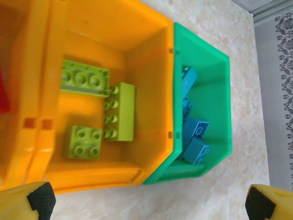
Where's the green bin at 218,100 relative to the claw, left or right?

right

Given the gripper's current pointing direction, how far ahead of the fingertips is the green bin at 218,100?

21.2 cm

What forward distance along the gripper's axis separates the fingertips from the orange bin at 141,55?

17.4 cm

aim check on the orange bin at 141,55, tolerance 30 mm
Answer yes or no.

no

